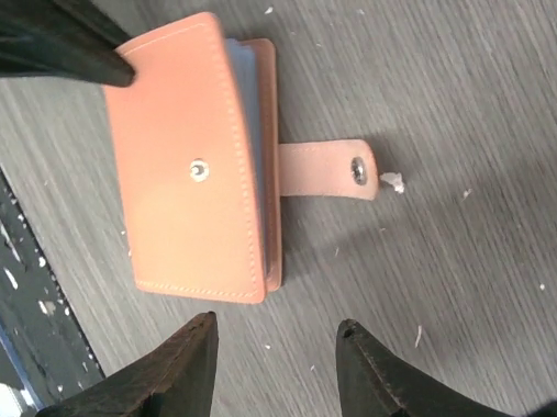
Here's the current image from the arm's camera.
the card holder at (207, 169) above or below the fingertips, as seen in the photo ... above
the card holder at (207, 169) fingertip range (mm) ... 68
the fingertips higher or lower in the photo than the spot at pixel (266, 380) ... higher
